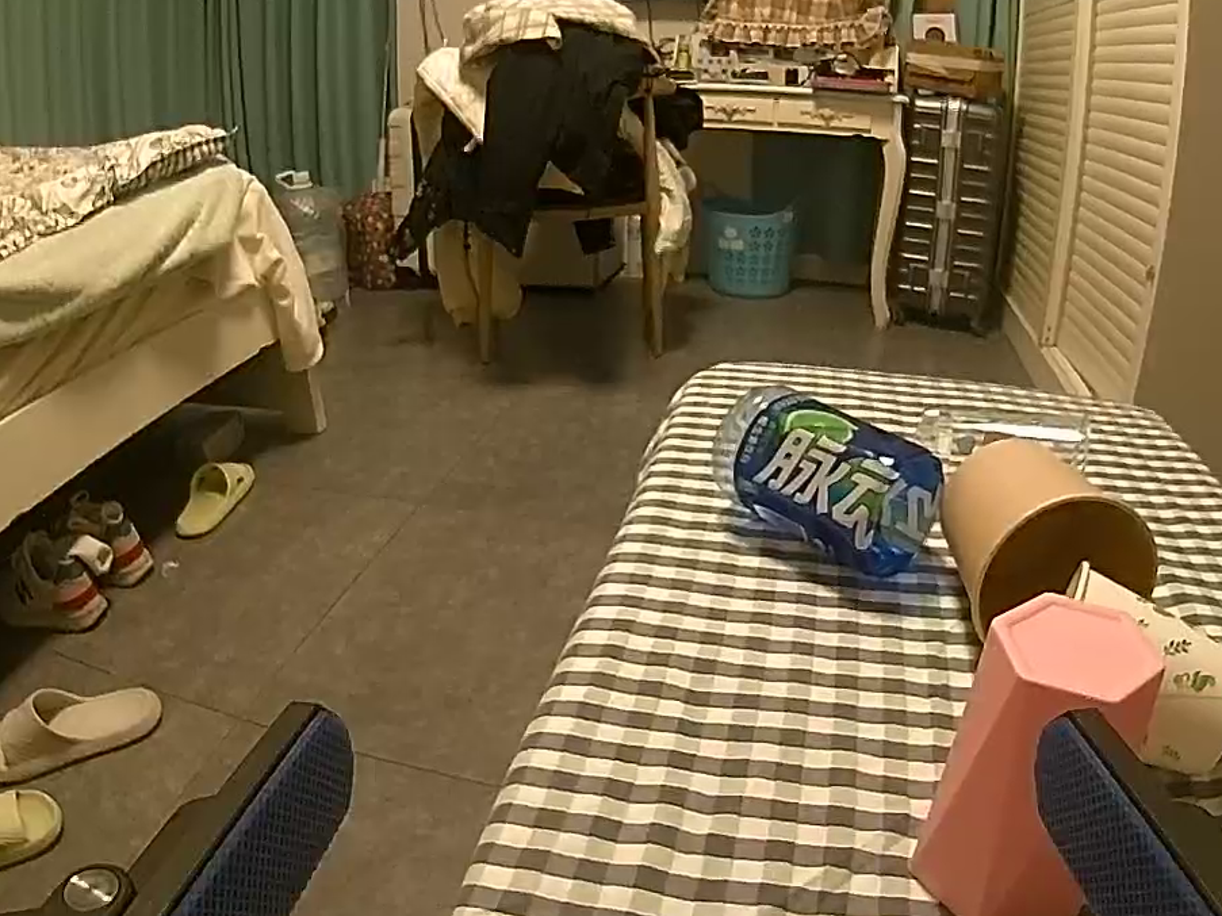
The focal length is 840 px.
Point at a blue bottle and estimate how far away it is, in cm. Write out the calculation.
Location: (801, 462)
Edges: (798, 531), (855, 418)
Span in the image = √((855 - 798)² + (531 - 418)²) = 127 px
Real span ≈ 6.2 cm
Distance = focal length × real span / span in the image = 840 × 6.2 / 127 = 41.0 cm
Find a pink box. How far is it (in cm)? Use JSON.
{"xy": [989, 859], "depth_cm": 21.3}
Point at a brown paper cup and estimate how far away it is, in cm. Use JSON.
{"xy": [1027, 517], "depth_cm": 30.8}
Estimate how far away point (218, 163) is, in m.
1.239
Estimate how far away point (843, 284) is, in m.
2.727
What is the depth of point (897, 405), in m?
0.600
